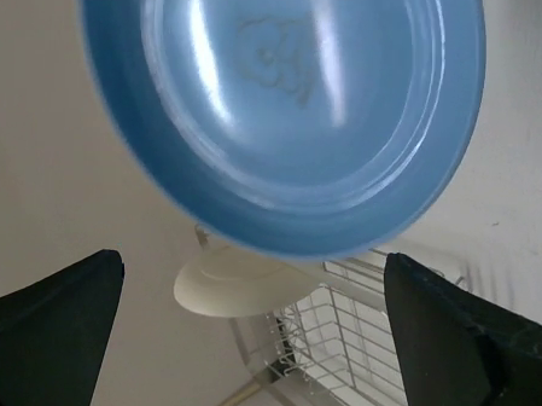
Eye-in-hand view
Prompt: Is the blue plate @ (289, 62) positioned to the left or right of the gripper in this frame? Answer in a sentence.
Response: Relative to my fingers, the blue plate @ (289, 62) is on my right.

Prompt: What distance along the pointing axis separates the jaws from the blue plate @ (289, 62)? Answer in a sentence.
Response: Only counting the approach direction, the blue plate @ (289, 62) is forward of the fingertip plane by 112 mm.

